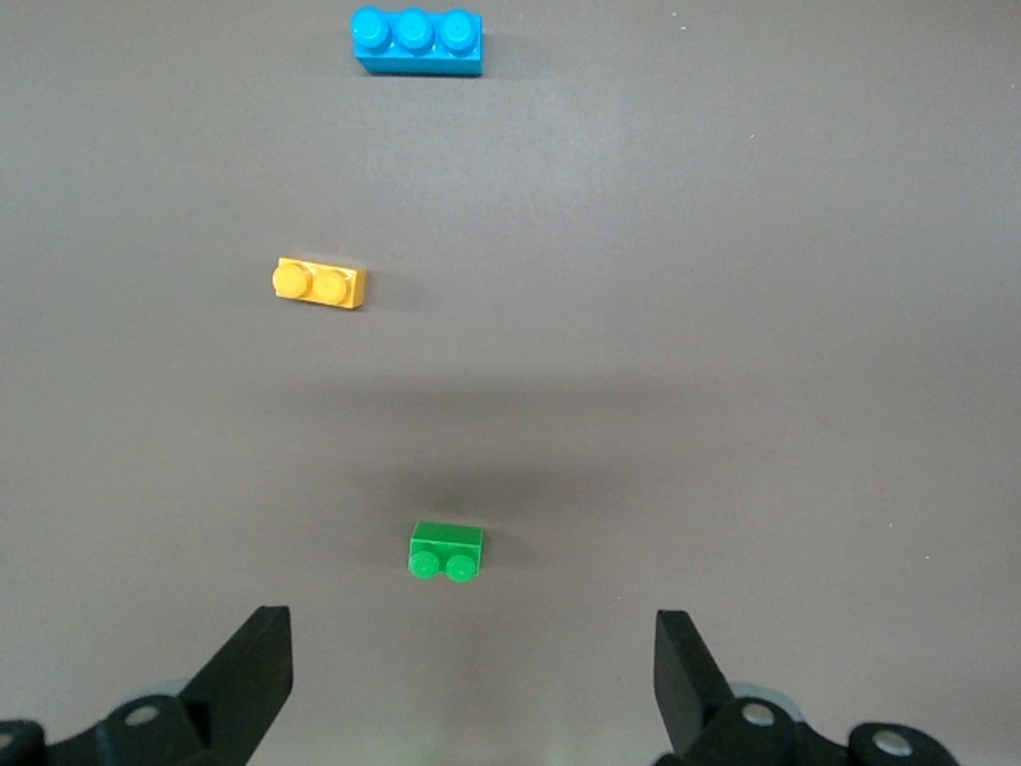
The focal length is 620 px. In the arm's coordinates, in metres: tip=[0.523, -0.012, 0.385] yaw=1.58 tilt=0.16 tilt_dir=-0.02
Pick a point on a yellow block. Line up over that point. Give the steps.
Yellow block: at (299, 280)
Where the gripper would land: (505, 350)
Gap right in the image ≈ -0.160 m
Gap up in the image ≈ 0.068 m
Image right, in the arm's axes = (cos(yaw), sin(yaw)) = (cos(1.58), sin(1.58)) = (-0.009, 1.000)
Image up, in the arm's axes = (-sin(yaw), cos(yaw)) = (-1.000, -0.009)
Move = gap right × image right + gap up × image up = -0.160 × (-0.009, 1.000) + 0.068 × (-1.000, -0.009) = (-0.067, -0.161) m
Goal = tip + move = (0.523, -0.012) + (-0.067, -0.161) = (0.456, -0.173) m
Length of the move = √((-0.067)² + (-0.161)²) = 0.174 m
Lined up to begin with (within 0.02 m)? 0.174 ≥ 0.02, so no
